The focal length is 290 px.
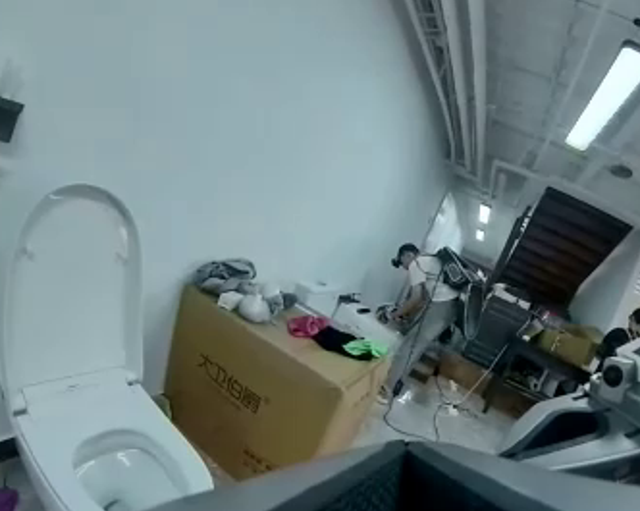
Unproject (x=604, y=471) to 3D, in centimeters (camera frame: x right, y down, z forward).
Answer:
(18.1, 14.4, 10.0)

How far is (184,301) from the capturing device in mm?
1293

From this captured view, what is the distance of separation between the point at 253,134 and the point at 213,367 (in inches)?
39.08

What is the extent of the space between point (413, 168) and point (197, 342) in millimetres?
2622

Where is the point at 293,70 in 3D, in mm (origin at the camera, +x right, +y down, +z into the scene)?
(-154, -857, 1301)

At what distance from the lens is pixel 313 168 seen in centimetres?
172.1

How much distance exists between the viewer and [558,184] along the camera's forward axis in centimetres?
281.2

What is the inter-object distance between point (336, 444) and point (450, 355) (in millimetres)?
2736

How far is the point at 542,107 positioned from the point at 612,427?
125.37 inches

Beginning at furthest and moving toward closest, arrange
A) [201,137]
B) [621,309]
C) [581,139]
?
[621,309]
[581,139]
[201,137]

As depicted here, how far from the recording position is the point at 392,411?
2041 millimetres

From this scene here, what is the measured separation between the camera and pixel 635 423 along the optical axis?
113 millimetres

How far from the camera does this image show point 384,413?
1979mm

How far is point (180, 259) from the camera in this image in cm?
124.1

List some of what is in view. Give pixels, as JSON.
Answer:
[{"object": "raised seat", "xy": [72, 284]}]

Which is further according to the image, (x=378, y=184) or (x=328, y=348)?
(x=378, y=184)

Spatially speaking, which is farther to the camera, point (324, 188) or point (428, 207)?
point (428, 207)

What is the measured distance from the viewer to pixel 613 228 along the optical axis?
110.11 inches
